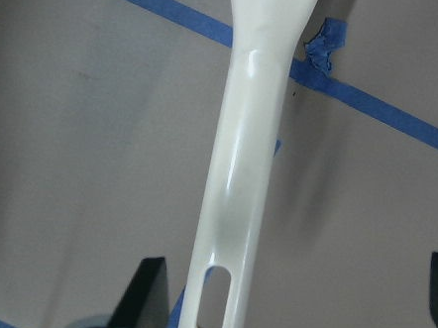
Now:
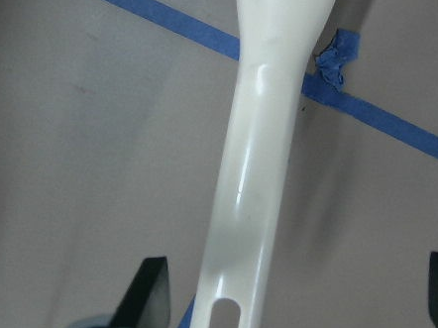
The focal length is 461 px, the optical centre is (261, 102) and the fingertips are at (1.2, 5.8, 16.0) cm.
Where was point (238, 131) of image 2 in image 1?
[229, 113]
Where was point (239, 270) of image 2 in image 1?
[228, 244]
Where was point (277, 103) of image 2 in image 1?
[267, 87]
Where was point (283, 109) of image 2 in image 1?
[272, 93]
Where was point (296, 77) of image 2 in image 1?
[285, 63]
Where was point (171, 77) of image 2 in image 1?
[169, 64]
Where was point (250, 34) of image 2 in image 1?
[242, 22]
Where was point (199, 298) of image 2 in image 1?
[193, 266]
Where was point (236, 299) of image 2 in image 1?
[228, 268]
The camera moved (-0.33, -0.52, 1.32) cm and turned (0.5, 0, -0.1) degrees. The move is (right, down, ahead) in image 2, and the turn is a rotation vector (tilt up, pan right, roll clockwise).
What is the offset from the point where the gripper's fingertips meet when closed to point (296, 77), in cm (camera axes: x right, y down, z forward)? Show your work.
Match in image 1: (285, 63)
Lens distortion: small
Corrected for the turn = (285, 63) rotated by (-0.5, 0, 0.1) degrees = (285, 67)
Shift in x = 285 - 296 = -11 px
Pixels from centre = 285 - 261 = 24 px
Depth = (focal length * move right - pixels from centre * move ahead) / shift = (461 * (-0.33) - 24 * 1.32) / (-11) = (-152.13 - 31.68) / (-11) = -183.81 / (-11) = 16.7 cm
Right of the camera = (x - centre x) * depth / focal length = (296 - 261) * 16.7 / 461 = 1.3 cm
Down from the camera = (y - centre y) * depth / focal length = (77 - 102) * 16.7 / 461 = -0.9 cm
Offset = (right, down, depth) - fingertips = (1.3, -0.9, 16.7) - (1.2, 5.8, 16.0) = (0.1, -6.7, 0.7) cm
Between the fingers? no
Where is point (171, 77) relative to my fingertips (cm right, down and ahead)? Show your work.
Match in image 1: (169, 64)
Lens distortion: small
Corrected for the turn = (169, 64) rotated by (-0.5, 0, 0.1) degrees = (169, 68)
Shift in y = 68 - 77 = -9 px, too small to triangulate
Estimated depth ≈ 22.1 cm
Right of the camera = (x - centre x) * depth / focal length = (171 - 261) * 22.1 / 461 = -4.3 cm
Down from the camera = (y - centre y) * depth / focal length = (77 - 102) * 22.1 / 461 = -1.2 cm
Offset = (right, down, depth) - fingertips = (-4.3, -1.2, 22.1) - (1.2, 5.8, 16.0) = (-5.5, -7.0, 6.1) cm
Between the fingers? no
